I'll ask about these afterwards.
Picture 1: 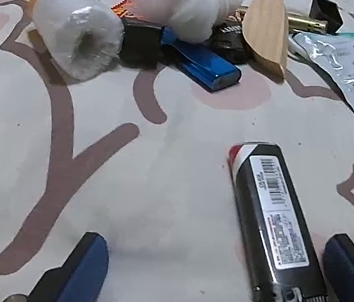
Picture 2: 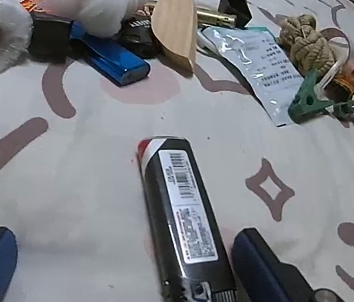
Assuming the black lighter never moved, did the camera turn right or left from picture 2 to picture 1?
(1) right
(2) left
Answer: (2) left
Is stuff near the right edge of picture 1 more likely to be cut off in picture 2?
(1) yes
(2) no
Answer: (2) no
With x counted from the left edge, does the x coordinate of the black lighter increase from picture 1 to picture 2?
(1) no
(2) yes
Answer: (1) no
